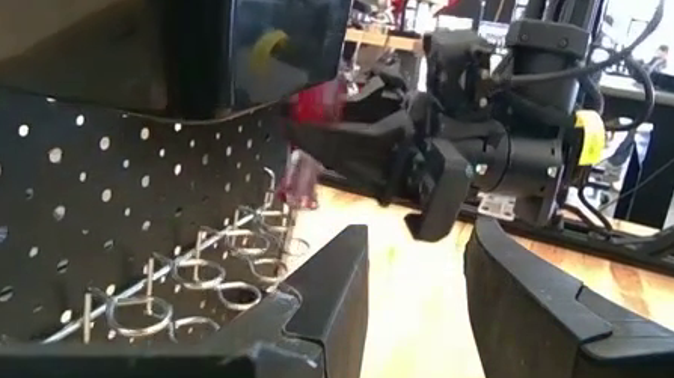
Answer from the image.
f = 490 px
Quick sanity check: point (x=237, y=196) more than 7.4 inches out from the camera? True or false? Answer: true
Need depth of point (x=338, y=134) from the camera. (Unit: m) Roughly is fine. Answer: ~0.31 metres
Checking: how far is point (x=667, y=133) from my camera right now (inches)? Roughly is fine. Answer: ~39 inches
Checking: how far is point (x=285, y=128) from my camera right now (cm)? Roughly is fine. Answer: ~32 centimetres
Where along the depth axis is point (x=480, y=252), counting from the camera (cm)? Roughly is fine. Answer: ~9 centimetres
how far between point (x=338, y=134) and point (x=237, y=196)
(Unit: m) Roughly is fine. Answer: ~0.10 metres
